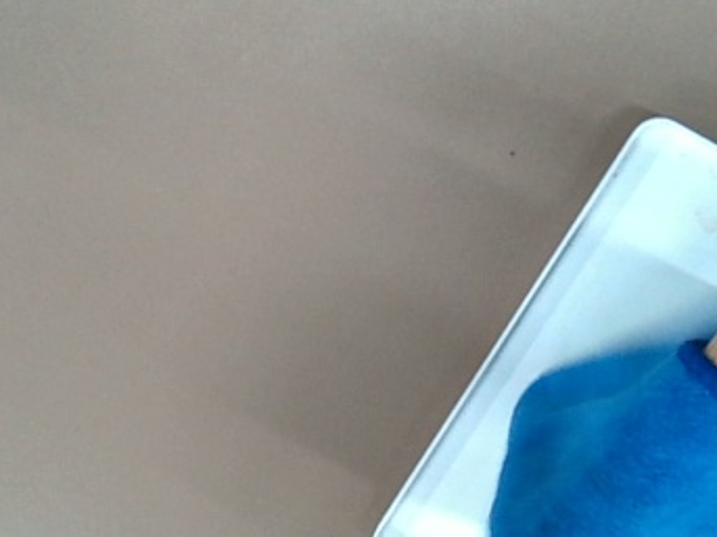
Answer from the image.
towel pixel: [657, 494]
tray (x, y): [613, 264]
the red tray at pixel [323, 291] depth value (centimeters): Can't see any red tray.
